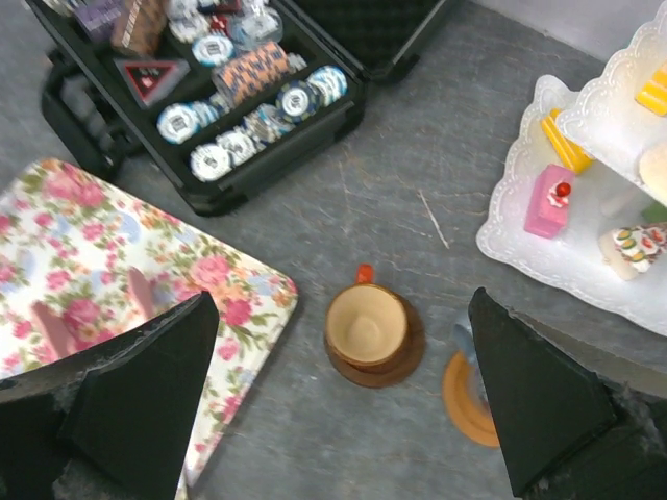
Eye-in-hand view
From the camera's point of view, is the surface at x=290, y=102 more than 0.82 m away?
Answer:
nope
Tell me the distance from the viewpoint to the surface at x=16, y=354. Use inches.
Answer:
It's roughly 15.3 in from the lens.
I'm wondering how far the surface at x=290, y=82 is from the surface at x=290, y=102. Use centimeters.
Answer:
Approximately 2.5 cm.
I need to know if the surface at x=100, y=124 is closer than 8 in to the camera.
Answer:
nope
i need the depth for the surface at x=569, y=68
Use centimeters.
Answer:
It's roughly 53.8 cm from the lens.
